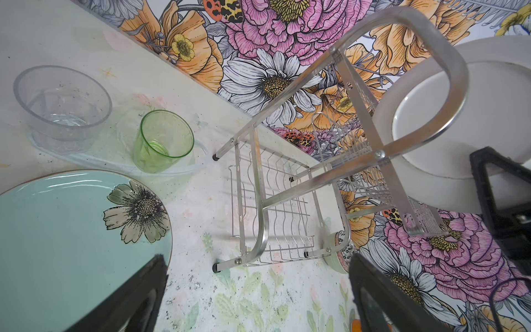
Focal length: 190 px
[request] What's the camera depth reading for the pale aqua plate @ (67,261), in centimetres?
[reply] 23.6 cm
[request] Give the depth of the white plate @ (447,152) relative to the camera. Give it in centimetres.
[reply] 22.7 cm
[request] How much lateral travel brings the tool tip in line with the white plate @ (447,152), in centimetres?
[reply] 23.3 cm to the right
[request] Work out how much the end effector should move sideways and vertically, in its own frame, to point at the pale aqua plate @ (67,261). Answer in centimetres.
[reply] 24.0 cm to the left / 12.5 cm down
